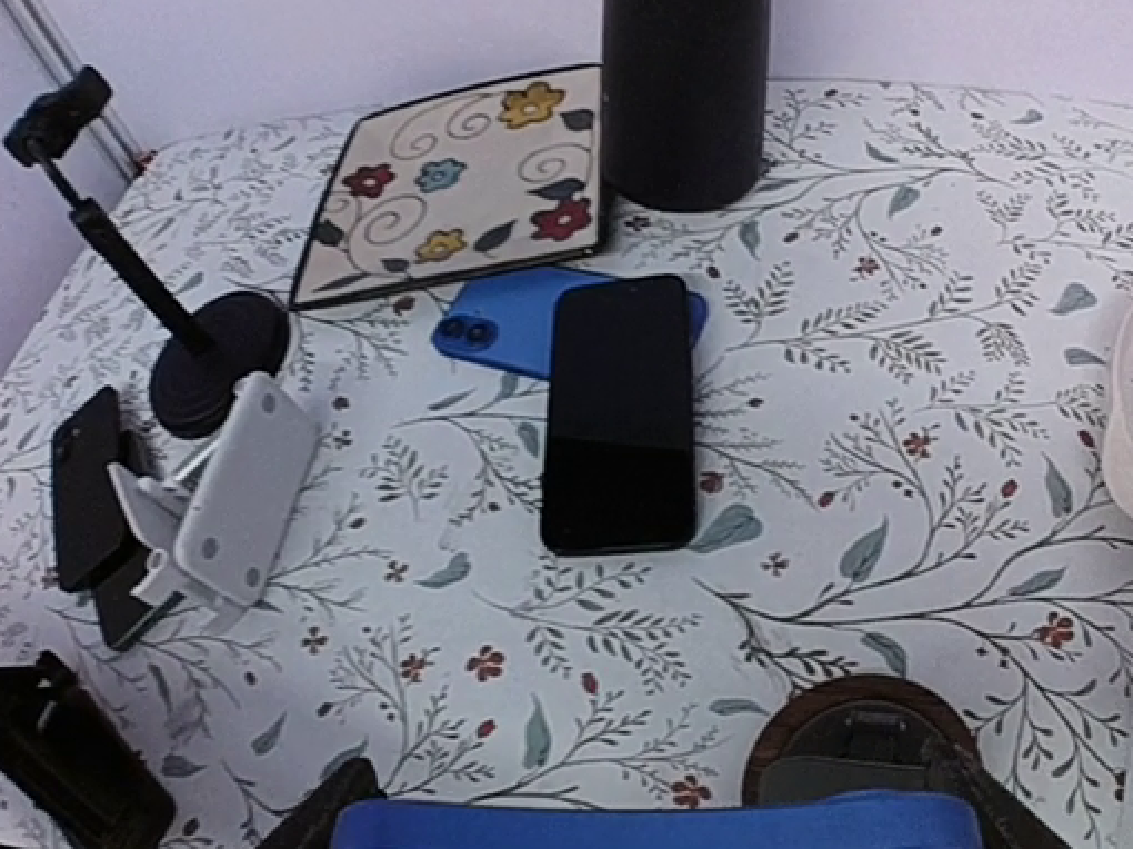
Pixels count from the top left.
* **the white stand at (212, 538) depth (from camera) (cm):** 31.4
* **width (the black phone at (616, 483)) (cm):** 7.0
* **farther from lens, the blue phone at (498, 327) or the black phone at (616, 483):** blue phone
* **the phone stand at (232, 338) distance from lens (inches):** 17.2
